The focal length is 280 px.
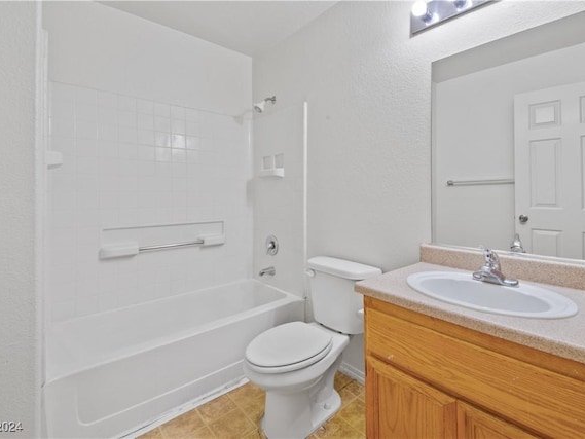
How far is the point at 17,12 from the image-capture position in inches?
24.7

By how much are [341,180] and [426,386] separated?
117cm

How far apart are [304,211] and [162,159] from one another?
111 cm

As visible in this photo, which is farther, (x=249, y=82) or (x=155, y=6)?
(x=249, y=82)

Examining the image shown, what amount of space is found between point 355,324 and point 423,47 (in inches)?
55.4

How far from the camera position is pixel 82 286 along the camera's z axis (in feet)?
5.88

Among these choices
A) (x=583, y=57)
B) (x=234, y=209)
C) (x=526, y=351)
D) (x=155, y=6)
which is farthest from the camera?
(x=234, y=209)

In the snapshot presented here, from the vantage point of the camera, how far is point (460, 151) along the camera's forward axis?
128cm

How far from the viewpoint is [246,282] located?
97.3 inches

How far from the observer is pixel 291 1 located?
68.4 inches

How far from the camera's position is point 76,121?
1.76 meters

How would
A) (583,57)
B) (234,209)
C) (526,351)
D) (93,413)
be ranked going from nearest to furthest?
1. (526,351)
2. (583,57)
3. (93,413)
4. (234,209)

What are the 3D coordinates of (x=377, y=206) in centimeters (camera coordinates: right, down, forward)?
(47, -7, 157)

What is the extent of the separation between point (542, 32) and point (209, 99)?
6.66 feet

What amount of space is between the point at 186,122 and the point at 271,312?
5.06ft

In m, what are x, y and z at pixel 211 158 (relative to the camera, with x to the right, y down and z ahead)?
(-0.66, -0.50, 2.31)

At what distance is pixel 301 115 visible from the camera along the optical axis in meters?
1.98

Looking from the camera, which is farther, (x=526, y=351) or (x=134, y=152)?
(x=134, y=152)

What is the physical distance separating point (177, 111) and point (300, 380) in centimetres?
198

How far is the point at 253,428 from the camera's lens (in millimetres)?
1377

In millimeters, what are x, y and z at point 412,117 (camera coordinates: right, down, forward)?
(593, -502, 1391)

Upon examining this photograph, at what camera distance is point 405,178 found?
1436 mm

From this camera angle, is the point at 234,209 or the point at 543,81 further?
the point at 234,209
